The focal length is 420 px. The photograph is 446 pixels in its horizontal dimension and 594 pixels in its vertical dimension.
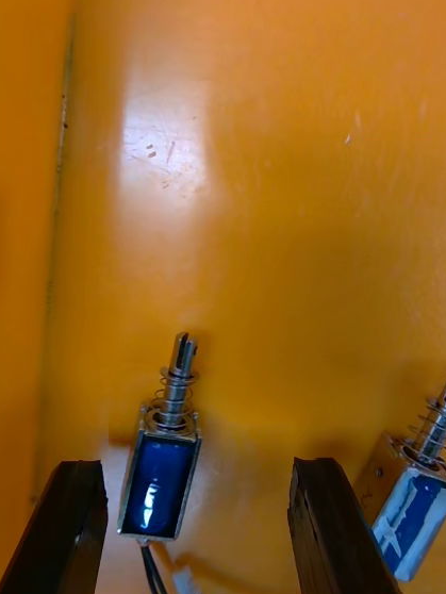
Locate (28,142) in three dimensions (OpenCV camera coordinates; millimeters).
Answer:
(-43, -34, 87)

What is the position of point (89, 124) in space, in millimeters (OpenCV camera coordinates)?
(-33, -43, 99)

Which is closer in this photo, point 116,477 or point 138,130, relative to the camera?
point 138,130

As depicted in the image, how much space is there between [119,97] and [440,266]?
0.089 meters

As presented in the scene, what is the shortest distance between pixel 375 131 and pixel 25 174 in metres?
0.081

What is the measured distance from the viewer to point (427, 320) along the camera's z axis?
108 millimetres

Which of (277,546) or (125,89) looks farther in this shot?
(277,546)

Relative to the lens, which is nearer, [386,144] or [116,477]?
[386,144]

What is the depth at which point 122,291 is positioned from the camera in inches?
4.25

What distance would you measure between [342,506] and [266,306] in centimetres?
4.7

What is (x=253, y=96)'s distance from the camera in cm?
9.7

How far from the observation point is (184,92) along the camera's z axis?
0.097 m

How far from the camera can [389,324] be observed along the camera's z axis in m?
0.108

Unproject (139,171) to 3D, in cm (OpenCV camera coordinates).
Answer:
(-2.1, -3.1, 10.1)

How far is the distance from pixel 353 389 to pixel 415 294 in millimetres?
29

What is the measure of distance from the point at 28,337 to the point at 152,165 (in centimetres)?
5.3

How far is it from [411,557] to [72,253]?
11.2 centimetres

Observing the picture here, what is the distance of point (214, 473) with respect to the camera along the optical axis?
0.390 ft

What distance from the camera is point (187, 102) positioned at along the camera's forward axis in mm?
98

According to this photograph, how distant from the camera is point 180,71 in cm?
9.6

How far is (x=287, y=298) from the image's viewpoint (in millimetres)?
108
